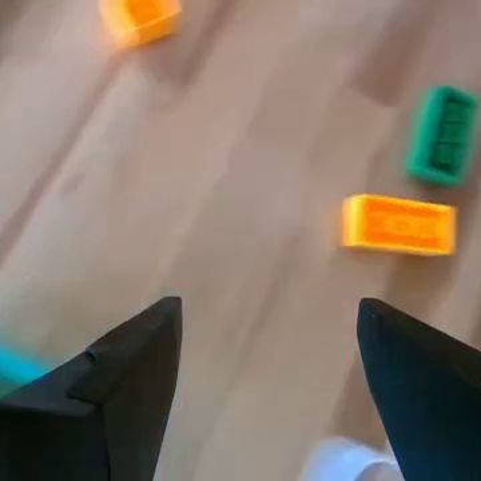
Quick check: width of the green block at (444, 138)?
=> 42 mm.
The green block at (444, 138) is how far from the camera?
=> 296 mm.
